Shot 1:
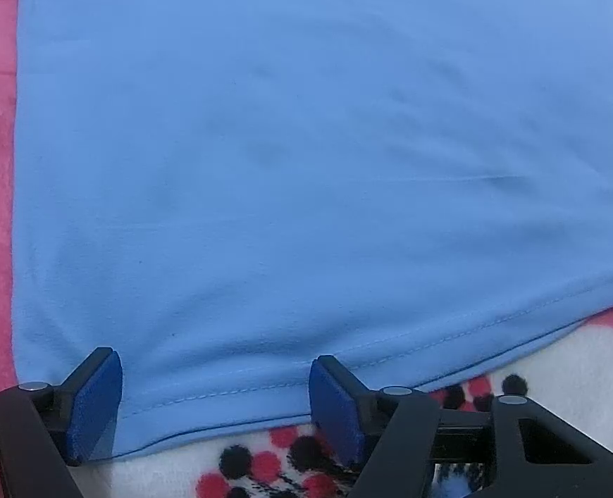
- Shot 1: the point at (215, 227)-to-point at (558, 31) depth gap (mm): 122
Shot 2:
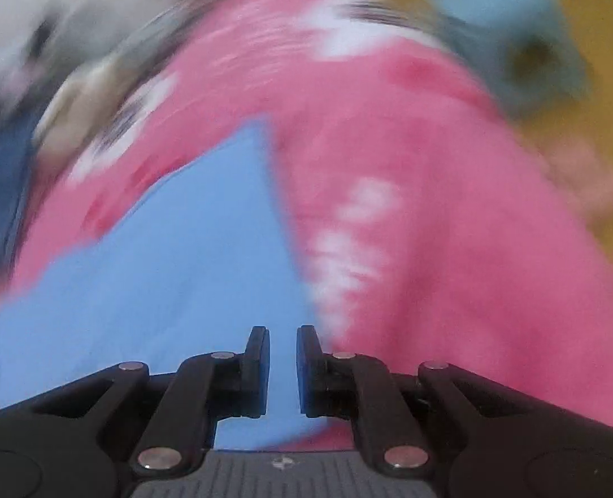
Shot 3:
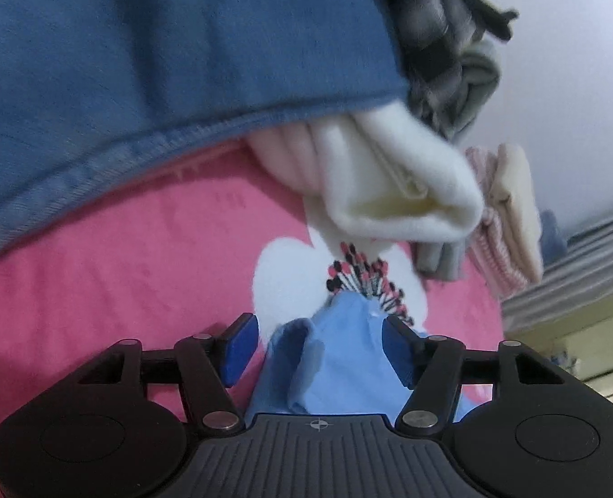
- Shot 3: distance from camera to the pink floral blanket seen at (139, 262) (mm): 148
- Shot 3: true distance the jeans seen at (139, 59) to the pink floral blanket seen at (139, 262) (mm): 92
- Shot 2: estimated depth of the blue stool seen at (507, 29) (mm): 675
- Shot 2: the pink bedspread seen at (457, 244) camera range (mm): 209
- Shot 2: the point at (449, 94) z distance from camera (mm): 279
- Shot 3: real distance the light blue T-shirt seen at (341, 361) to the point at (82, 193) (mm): 180
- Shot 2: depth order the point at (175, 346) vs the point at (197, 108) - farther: point at (197, 108)
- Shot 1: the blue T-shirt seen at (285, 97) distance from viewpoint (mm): 208
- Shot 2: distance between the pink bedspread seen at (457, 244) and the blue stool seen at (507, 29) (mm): 706
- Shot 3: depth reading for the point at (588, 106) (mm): 996
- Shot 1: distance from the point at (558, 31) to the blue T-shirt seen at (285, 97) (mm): 209
